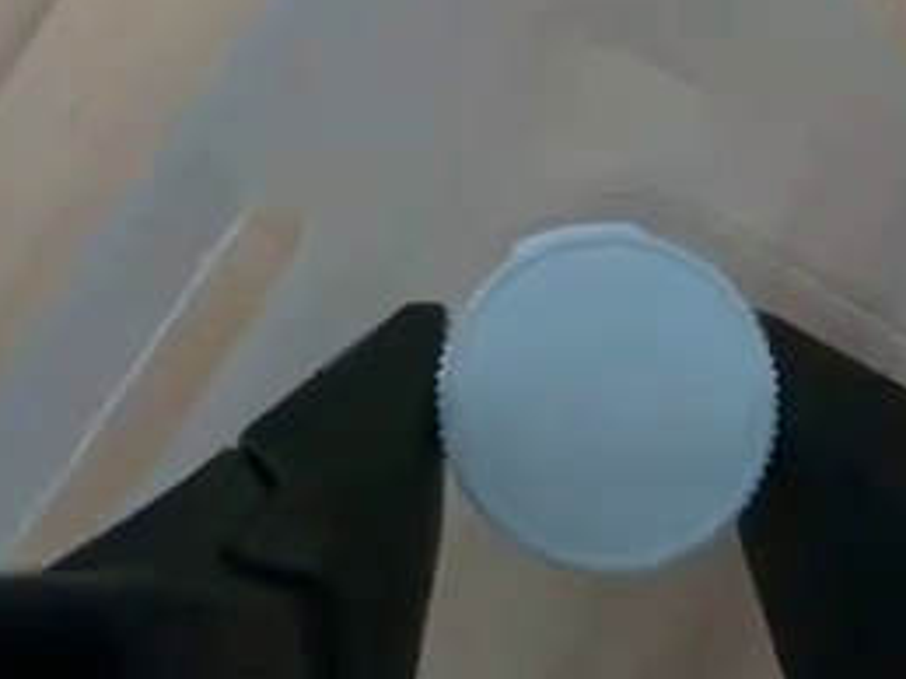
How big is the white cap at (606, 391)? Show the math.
Actual size ≈ 2.6 cm
Edges: (606, 225), (606, 568)
Size in pixels = 568 − 225 = 343 px
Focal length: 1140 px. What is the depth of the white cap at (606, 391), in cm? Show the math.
Distance from the camera = focal length × actual size / size in pixels = 1140 × 2.6 / 343 = 8.6 cm
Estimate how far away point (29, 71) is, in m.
0.163
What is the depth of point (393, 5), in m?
0.161
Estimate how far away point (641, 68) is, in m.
0.157
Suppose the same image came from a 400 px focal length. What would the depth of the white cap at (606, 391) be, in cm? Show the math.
Distance from the camera = focal length × actual size / size in pixels = 400 × 2.6 / 343 = 3.0 cm
